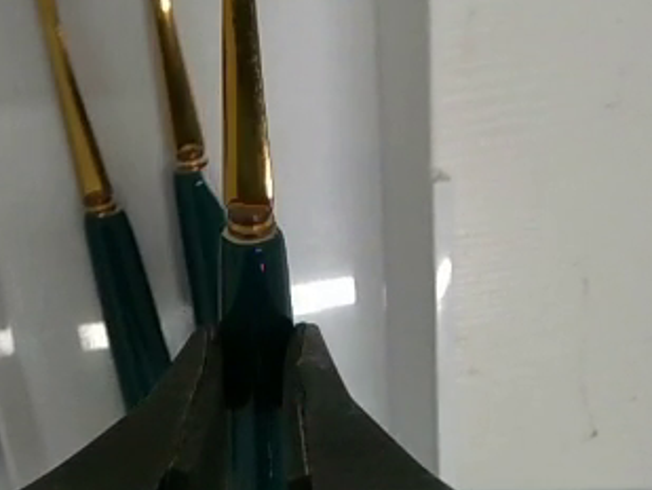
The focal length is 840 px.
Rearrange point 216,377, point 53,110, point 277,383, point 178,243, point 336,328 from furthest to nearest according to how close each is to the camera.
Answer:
point 336,328
point 178,243
point 53,110
point 277,383
point 216,377

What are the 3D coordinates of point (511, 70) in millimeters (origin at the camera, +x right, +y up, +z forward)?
(48, 45, 218)

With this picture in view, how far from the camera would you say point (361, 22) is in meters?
0.199

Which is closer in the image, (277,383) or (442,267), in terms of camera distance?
(277,383)

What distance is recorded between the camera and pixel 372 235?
22.3 centimetres

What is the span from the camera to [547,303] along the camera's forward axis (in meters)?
0.252

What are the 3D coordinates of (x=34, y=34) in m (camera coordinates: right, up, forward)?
(-0.064, 0.046, 0.180)

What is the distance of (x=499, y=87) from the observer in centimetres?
21.9

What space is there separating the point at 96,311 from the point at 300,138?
0.223 ft

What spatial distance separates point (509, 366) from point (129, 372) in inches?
4.55

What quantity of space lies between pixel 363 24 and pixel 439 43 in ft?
0.074

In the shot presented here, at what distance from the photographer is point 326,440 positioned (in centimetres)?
9.2

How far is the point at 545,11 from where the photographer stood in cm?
21.4

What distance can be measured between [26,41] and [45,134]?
2.1 cm

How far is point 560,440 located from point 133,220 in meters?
0.160

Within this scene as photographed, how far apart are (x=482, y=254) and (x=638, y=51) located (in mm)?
68

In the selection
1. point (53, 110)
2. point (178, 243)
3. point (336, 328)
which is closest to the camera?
point (53, 110)

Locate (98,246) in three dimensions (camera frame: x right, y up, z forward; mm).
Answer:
(-55, 0, 199)

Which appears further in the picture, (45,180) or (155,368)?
(155,368)

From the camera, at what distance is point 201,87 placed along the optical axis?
0.195 m

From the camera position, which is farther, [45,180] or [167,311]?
[167,311]

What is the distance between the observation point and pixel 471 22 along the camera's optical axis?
0.688 feet

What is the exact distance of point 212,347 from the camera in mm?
128
